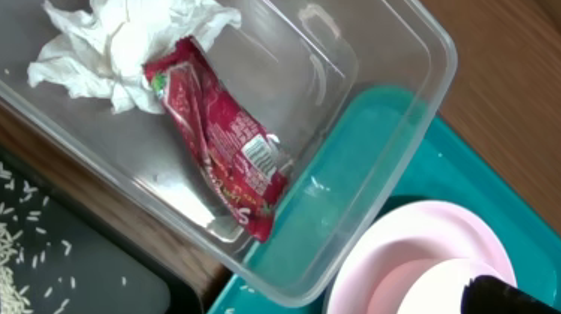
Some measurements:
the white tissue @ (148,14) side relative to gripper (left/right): left
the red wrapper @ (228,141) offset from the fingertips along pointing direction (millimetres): 205
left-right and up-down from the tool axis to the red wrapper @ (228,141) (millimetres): 2 left; 76 down
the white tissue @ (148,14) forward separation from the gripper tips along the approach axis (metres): 0.20
